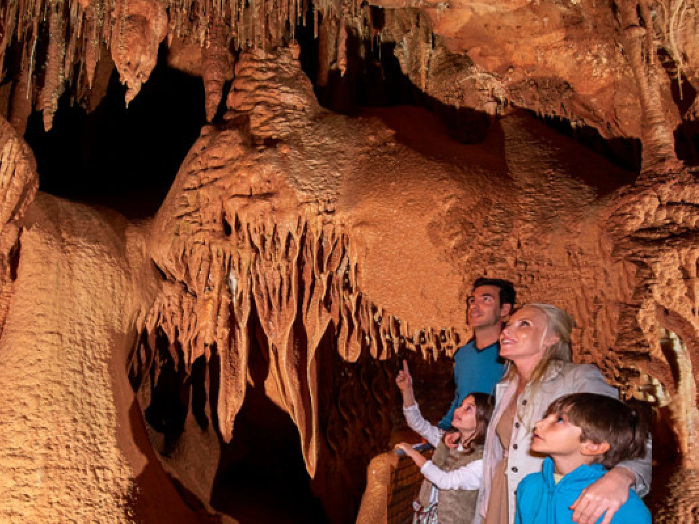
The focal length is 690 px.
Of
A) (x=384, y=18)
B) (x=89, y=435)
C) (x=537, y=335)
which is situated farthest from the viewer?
(x=384, y=18)

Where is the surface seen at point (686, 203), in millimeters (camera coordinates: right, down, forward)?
(1944, -338, 4017)

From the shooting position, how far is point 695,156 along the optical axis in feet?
16.7

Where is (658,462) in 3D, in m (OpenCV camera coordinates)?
(1.72, 1.12, 3.88)

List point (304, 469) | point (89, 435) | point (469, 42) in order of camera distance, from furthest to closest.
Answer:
1. point (304, 469)
2. point (469, 42)
3. point (89, 435)

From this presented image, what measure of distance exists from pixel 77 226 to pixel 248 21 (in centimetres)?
257

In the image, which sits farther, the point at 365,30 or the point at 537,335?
the point at 365,30

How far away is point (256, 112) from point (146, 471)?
288 centimetres

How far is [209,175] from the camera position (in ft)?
17.6

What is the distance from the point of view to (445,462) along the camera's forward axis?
3.45m

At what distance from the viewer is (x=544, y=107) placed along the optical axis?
19.9 feet

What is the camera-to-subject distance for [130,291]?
5.31 metres

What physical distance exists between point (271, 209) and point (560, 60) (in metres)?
2.57

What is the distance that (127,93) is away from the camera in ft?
16.0

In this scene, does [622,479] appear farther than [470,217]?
No

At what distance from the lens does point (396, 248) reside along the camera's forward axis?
5.01m

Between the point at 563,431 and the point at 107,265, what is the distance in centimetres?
392

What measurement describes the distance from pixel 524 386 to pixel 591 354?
6.42ft

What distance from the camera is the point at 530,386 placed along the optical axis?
2.55 meters

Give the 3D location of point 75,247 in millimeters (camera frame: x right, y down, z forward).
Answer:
(-2023, -104, 5051)

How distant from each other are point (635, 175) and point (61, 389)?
4.43m

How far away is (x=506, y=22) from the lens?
5359 mm

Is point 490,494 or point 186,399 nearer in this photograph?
point 490,494
